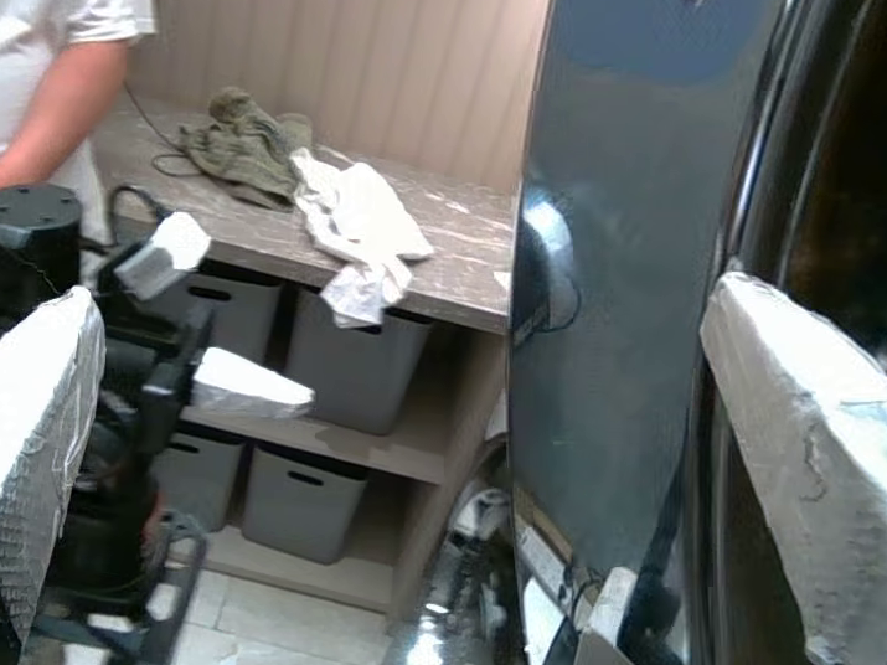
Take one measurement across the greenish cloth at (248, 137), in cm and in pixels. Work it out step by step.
Real span ≈ 15.5 cm
Endpoints: (227, 189), (261, 109)
Apparent span = √((261 − 227)² + (189 − 109)²) = 87 px
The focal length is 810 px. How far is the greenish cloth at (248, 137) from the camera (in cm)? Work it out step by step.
Distance from the camera = focal length × real span ÷ apparent span = 810 × 15.5 ÷ 87 = 144.3 cm
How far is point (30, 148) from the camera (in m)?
1.012
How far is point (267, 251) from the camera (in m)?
1.265
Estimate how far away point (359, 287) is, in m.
1.217
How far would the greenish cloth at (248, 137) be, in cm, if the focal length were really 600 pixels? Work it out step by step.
Distance from the camera = focal length × real span ÷ apparent span = 600 × 15.5 ÷ 87 = 106.9 cm
